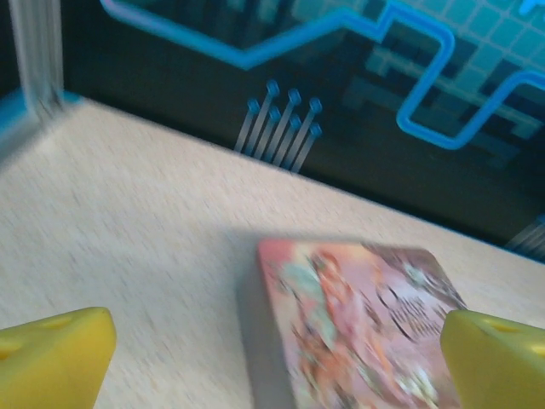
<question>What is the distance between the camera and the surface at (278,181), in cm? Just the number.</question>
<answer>56.5</answer>
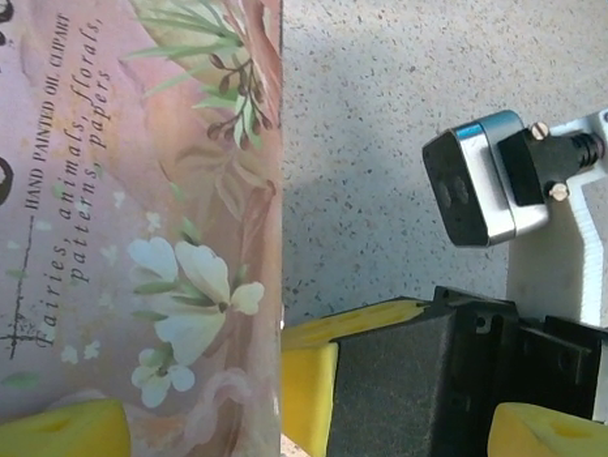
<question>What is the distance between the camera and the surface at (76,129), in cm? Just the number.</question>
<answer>10.2</answer>
